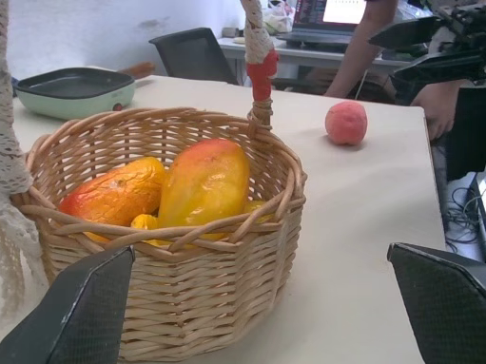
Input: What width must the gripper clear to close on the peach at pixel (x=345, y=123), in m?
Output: Around 0.060 m, I'd say.
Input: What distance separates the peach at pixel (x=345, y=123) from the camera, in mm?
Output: About 538 mm from the camera.
